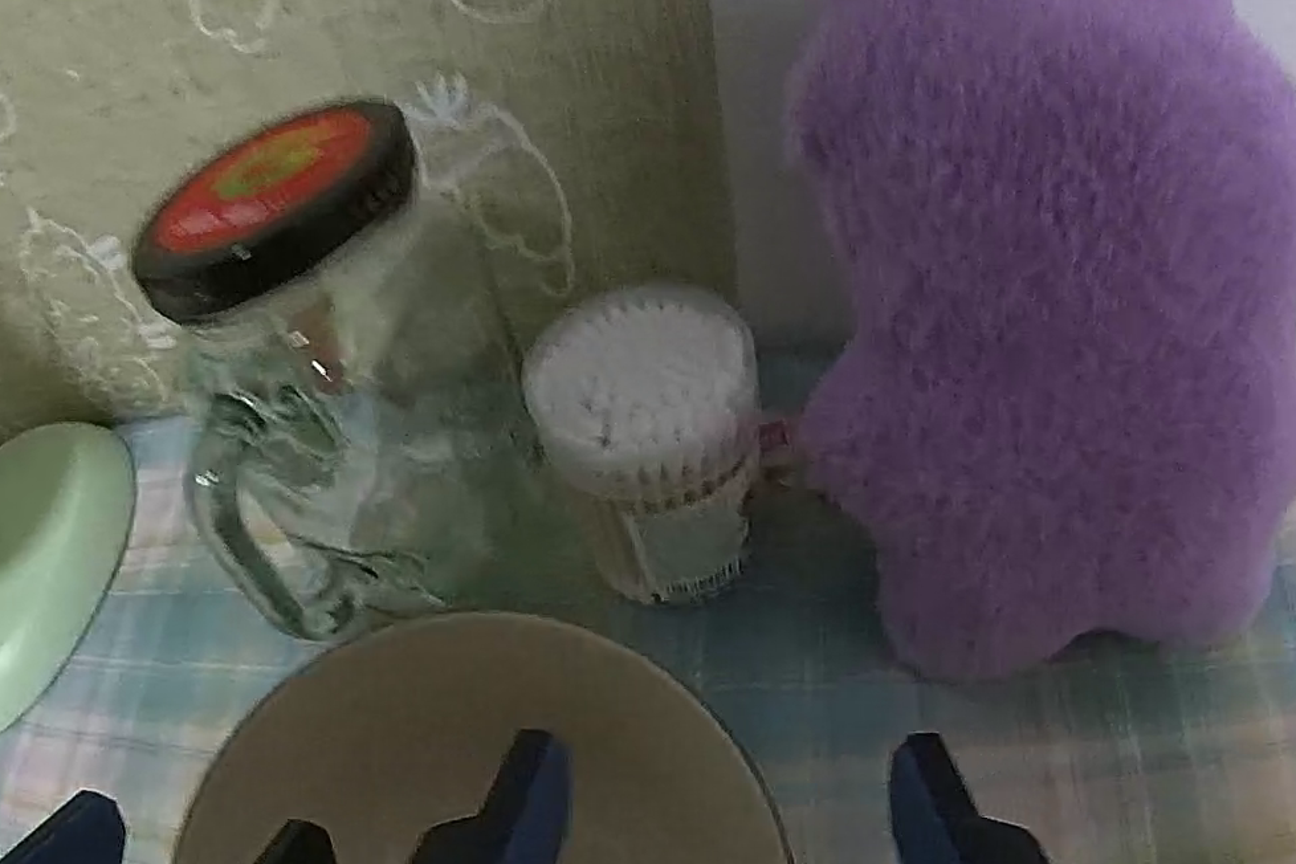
Does the purple plush toy fall inside the left half of the frame?

No

In which direction, left or right, would the purple plush toy travel across the frame if it were brought toward the middle?

Left

